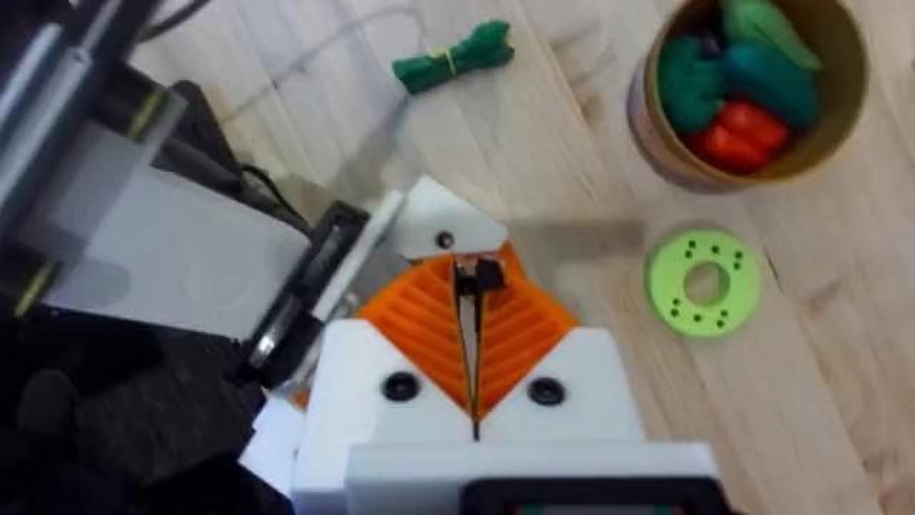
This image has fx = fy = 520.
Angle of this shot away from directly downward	5°
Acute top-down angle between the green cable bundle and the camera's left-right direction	18°
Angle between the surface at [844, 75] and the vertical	13°
